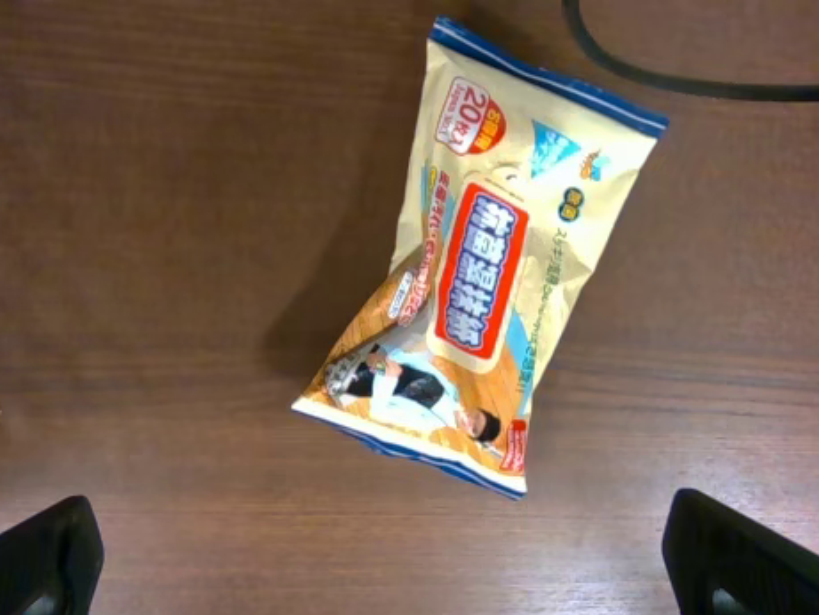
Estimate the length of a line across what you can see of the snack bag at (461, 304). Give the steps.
Actual size ≈ 21.7 cm
Edge pixels: (404, 455), (550, 73)
Size in the image = sqrt((550 - 404)^2 + (455 - 73)^2) = 409 px
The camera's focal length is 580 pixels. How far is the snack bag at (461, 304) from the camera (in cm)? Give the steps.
Distance = focal length * actual size / size in the image = 580 * 21.7 / 409 = 30.8 cm
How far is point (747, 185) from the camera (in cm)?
34.2
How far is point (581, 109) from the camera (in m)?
0.311
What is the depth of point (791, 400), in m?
0.358
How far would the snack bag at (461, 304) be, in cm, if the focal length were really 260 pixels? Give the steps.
Distance = focal length * actual size / size in the image = 260 * 21.7 / 409 = 13.8 cm
